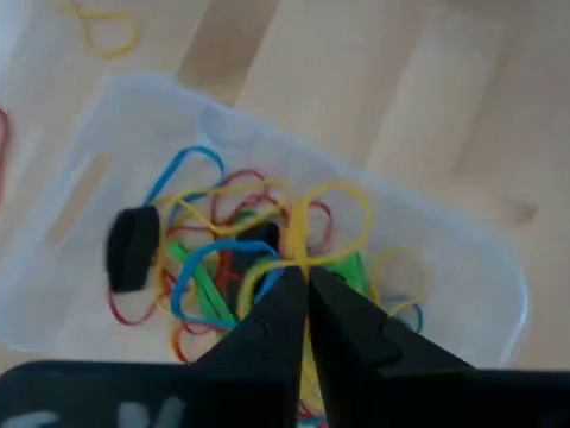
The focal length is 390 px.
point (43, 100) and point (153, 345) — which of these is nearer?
point (153, 345)

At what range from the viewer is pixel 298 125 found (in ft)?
0.79

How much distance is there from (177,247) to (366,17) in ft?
0.61

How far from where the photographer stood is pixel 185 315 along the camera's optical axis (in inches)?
8.64

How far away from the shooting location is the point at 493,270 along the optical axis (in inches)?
8.42

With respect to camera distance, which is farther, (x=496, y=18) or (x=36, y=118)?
(x=36, y=118)

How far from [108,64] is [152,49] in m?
0.03

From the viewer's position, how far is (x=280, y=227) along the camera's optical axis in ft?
0.73

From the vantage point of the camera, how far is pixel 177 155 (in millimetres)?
234

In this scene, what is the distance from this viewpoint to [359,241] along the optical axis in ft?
0.73

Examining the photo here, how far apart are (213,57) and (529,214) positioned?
0.21m

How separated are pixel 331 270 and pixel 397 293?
1.77 inches

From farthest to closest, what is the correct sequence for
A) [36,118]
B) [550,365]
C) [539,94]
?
[36,118] → [539,94] → [550,365]

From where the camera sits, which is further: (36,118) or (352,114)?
(36,118)

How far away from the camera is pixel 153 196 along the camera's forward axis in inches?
9.55

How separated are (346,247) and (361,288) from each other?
0.03m

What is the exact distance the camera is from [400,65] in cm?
23.9

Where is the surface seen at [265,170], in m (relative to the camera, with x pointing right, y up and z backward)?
(-0.013, 0.027, -0.239)

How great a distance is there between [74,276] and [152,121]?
115mm

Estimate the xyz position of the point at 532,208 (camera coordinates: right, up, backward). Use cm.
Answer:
(13.4, 0.3, -21.7)

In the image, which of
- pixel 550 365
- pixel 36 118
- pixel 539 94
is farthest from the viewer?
pixel 36 118

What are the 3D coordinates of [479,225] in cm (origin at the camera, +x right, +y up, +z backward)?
(10.6, -0.6, -21.9)

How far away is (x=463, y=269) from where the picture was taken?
21.6 cm
